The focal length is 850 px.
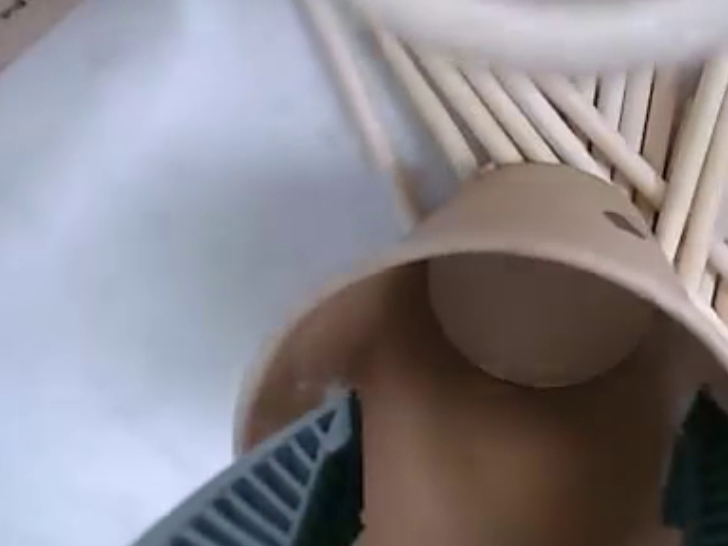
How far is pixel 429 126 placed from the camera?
201 mm

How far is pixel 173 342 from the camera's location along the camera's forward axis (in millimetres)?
229

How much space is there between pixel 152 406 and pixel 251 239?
57 millimetres

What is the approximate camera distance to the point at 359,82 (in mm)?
201

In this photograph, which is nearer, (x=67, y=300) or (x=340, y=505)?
(x=340, y=505)

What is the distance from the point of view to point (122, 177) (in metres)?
0.215

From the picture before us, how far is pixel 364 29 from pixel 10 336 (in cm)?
12.4

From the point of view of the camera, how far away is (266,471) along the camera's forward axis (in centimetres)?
11.2

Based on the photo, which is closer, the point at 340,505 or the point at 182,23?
the point at 340,505

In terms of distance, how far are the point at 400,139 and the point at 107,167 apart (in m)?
0.073

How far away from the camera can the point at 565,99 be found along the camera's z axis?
196mm

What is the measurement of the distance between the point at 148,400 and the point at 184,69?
90 millimetres

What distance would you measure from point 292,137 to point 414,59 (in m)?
0.035

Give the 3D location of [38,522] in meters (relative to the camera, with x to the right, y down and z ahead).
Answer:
(-0.093, 0.072, 0.253)

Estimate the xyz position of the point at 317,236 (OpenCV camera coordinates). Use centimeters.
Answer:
(-1.2, -0.9, 21.5)

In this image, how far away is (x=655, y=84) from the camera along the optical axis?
195 mm

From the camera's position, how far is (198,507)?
0.337ft

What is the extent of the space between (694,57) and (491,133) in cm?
4.9

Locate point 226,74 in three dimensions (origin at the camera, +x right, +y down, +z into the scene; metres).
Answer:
(-0.032, -0.046, 0.204)

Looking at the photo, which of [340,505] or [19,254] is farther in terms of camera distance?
[19,254]

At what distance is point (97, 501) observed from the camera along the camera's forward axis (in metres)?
0.249
